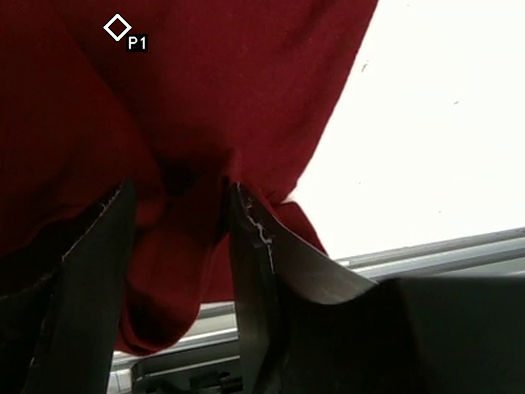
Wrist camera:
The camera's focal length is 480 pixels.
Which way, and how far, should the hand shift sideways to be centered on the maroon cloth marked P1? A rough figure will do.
That's 2 centimeters left.
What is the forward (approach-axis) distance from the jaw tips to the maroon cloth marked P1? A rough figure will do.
4 centimeters ahead.
